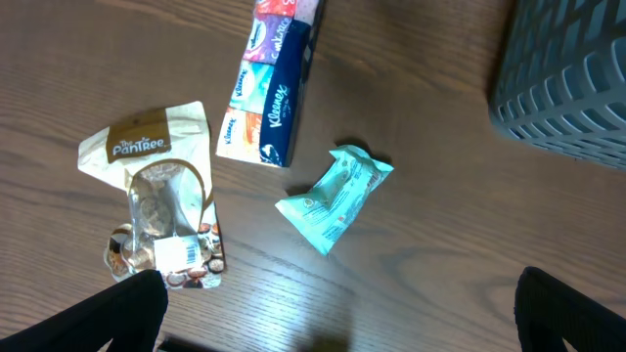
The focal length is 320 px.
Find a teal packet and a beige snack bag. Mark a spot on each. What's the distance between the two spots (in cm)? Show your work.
Teal packet: at (323, 210), depth ≈ 34.5 cm
Beige snack bag: at (147, 154), depth ≈ 35.6 cm
Offset across the image ≈ 20.7 cm
Depth offset = 35.6 - 34.5 = 1.1 cm
Distance = √(offset across the image² + depth offset²) = √(20.7² + 1.1²) = 20.7 cm
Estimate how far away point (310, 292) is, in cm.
38.6
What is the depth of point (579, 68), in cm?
20.5
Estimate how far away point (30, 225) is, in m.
0.404
